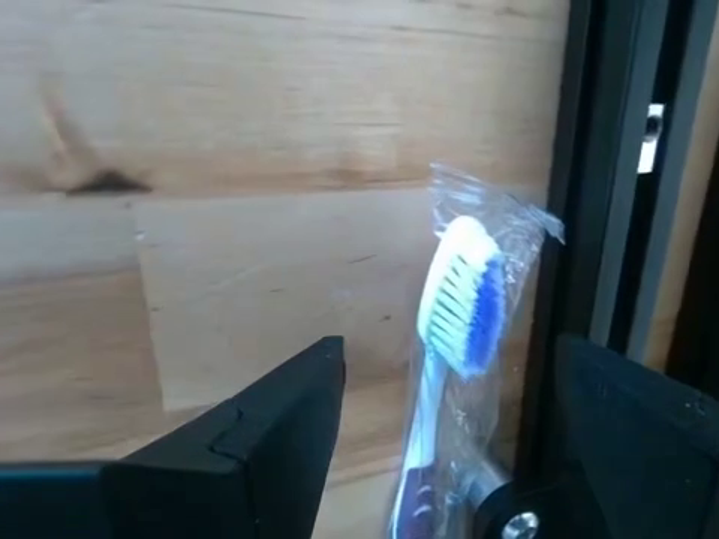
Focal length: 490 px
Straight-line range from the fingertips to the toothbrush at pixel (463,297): 21 millimetres.
